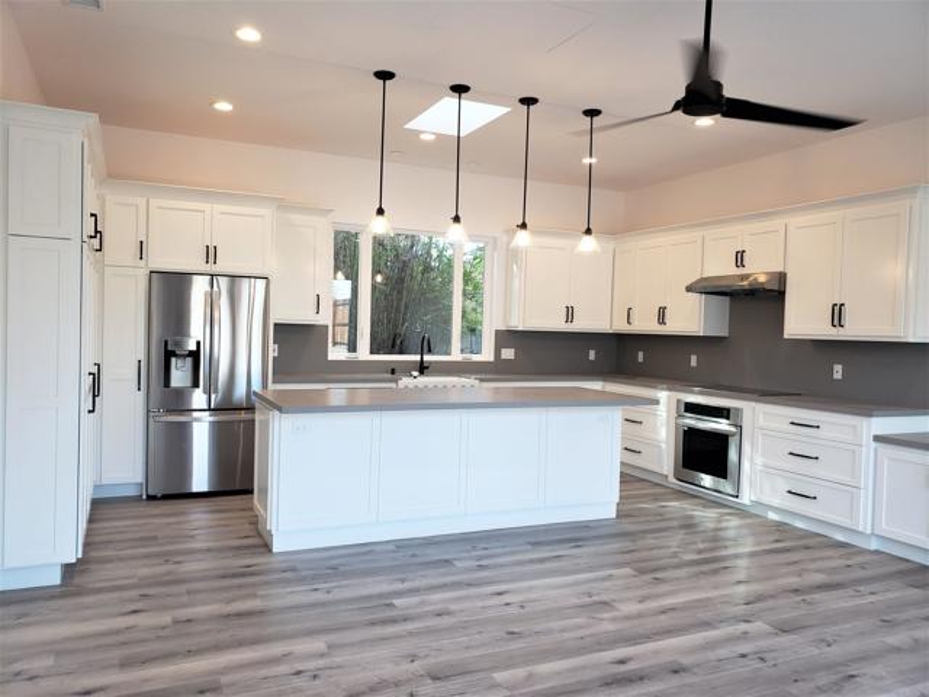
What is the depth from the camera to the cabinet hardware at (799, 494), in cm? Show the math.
Edges: (785, 491), (817, 499)
Real size parallel to the image plane ≈ 23.9 cm
Size in the image = √((817 − 785)² + (499 − 491)²) = 33 px
Focal length ≈ 700 px
Depth = focal length × real size / size in the image = 700 × 23.9 / 33 = 507.0 cm
